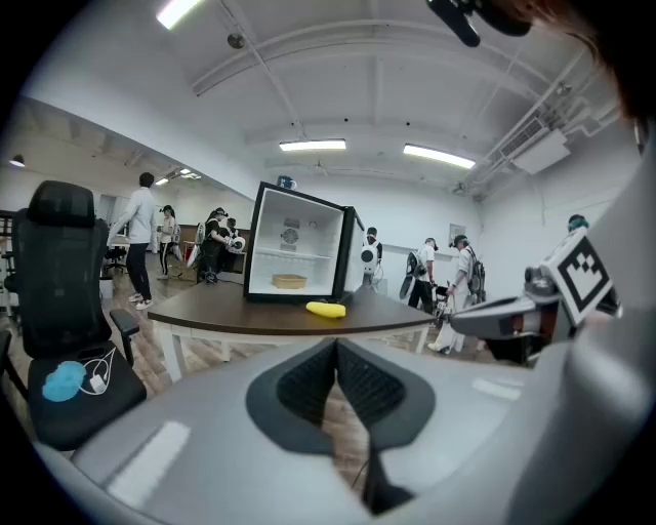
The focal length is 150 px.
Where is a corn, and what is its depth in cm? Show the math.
Position in the image: (328, 308)
Opposite edges: (306, 307), (346, 312)
Span in the image = sqrt((346 - 306)^2 + (312 - 307)^2) = 40 px
Real span: about 16.3 cm
Depth = focal length * real span / span in the image = 150 * 16.3 / 40 = 61.1 cm
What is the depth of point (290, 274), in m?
0.847
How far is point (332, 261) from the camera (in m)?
0.780
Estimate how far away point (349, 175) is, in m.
3.854
